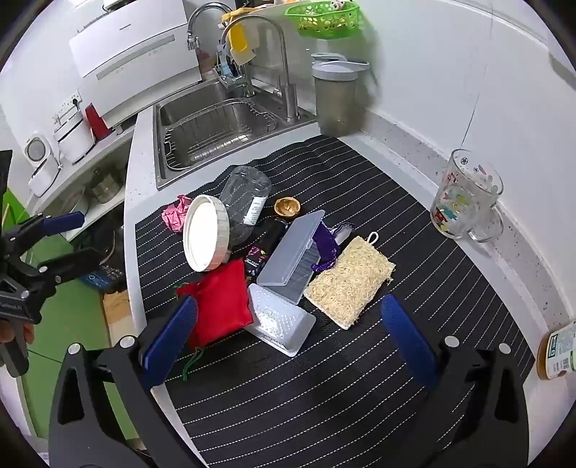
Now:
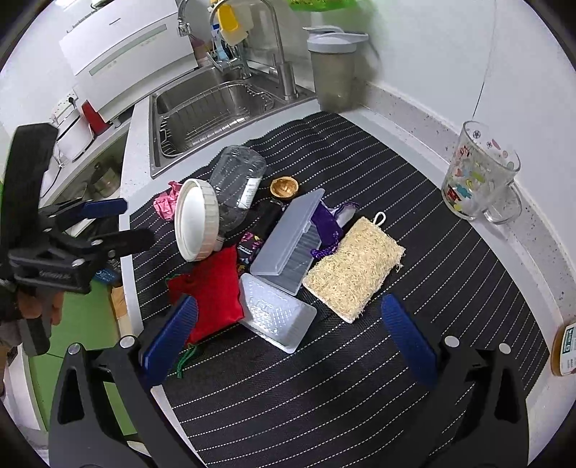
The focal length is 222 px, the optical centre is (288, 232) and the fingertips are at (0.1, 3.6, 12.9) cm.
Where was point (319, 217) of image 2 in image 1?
[319, 235]
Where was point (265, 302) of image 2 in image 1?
[271, 309]
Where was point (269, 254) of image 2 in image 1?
[275, 267]
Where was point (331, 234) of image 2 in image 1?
[330, 250]
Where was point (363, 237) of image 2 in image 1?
[358, 254]
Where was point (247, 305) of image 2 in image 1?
[255, 312]
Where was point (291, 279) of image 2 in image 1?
[294, 290]
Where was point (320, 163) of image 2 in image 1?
[320, 186]
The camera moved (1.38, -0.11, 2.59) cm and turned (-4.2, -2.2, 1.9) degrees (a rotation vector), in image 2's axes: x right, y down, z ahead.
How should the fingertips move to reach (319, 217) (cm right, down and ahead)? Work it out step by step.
Same point in image 1: (319, 235)
Lens distortion: small
Corrected for the turn = (319, 235) rotated by (4.2, 2.2, -1.9) degrees = (328, 217)
Parallax in x = 328 - 319 = 9 px, too small to triangulate
Depth by eye ≈ 22.1 cm
Right of the camera = (x - centre x) * depth / focal length = (319 - 288) * 22.1 / 222 = 3.1 cm
Down from the camera = (y - centre y) * depth / focal length = (217 - 232) * 22.1 / 222 = -1.5 cm
From the fingertips = (right, down, depth) - fingertips = (3.1, -1.5, 22.1) - (0.1, 3.6, 12.9) = (3.0, -5.1, 9.2) cm
Between the fingers? no
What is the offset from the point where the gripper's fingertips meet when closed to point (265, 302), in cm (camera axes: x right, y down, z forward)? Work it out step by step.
Same point in image 1: (271, 309)
Lens distortion: small
Corrected for the turn = (271, 309) rotated by (4.2, 2.2, -1.9) degrees = (282, 291)
Parallax in x = 282 - 265 = 17 px
Pixels from centre = 282 - 288 = -6 px
Depth = (focal length * move right - pixels from centre * move ahead) / parallax = (222 * 1.38 - (-6) * 2.59) / 17 = (306.36 - (-15.54)) / 17 = 321.9 / 17 = 18.9 cm
Right of the camera ≈ -2.0 cm
Down from the camera ≈ 6.2 cm
From the fingertips = (right, down, depth) - fingertips = (-2.0, 6.2, 18.9) - (0.1, 3.6, 12.9) = (-2.1, 2.6, 6.0) cm
Between the fingers? no
